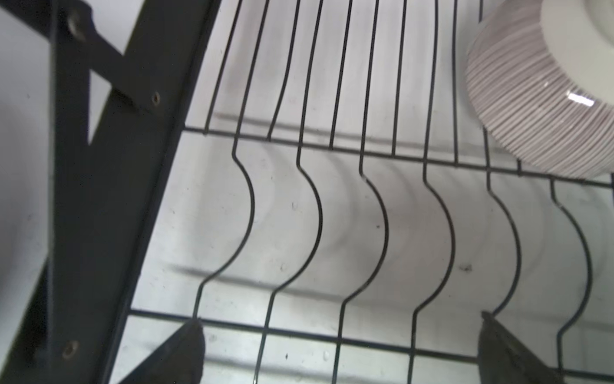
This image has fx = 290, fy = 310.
Which has the larger distance to the camera, point (104, 323) or point (456, 86)?
A. point (104, 323) B. point (456, 86)
B
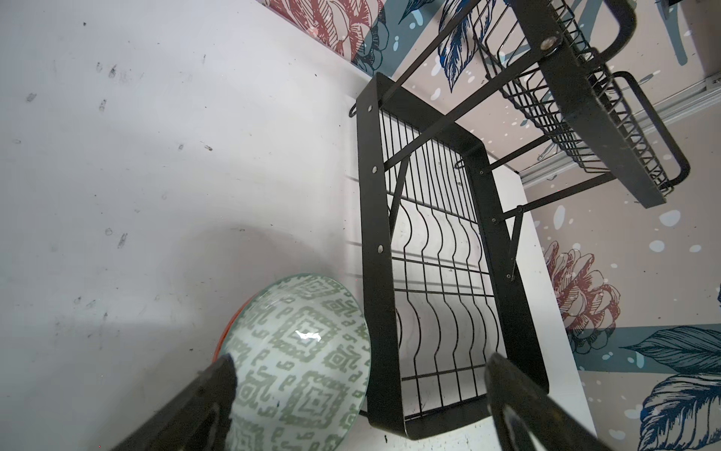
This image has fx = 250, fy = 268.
Which has the larger distance to the camera, the dish rack at (374, 218) or the grey-green bowl at (304, 363)?
A. the dish rack B. the grey-green bowl
A
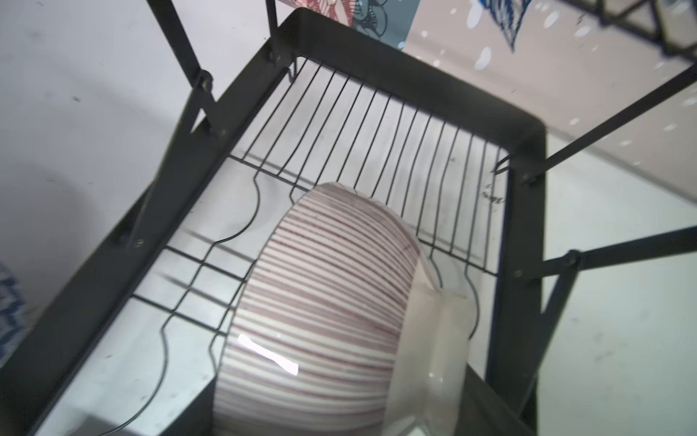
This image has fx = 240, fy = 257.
Which has the larger distance to the camera, point (625, 188) or point (120, 290)?
A. point (120, 290) B. point (625, 188)
B
